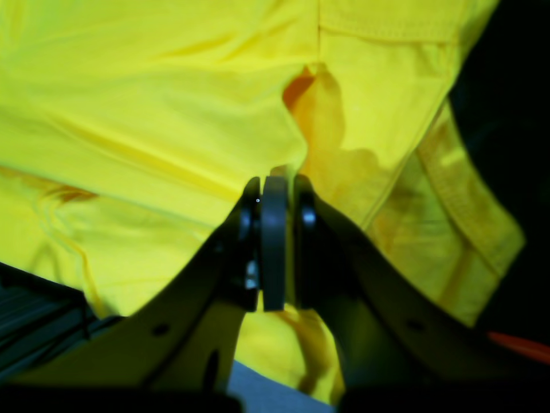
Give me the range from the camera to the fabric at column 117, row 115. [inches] 7.0
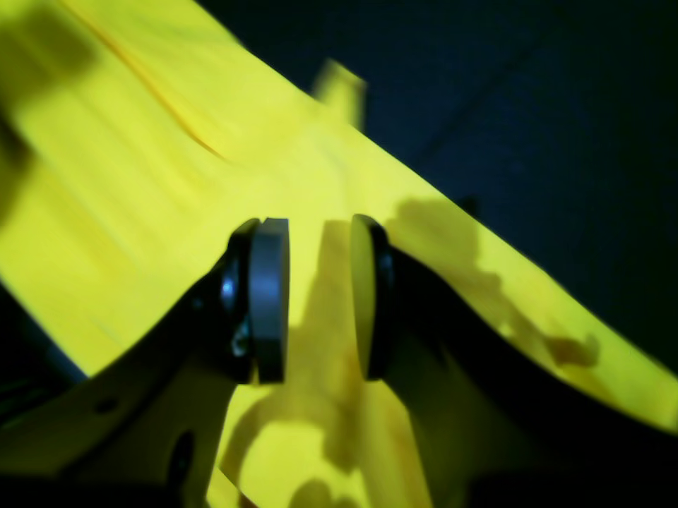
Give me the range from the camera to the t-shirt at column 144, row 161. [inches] 8.6
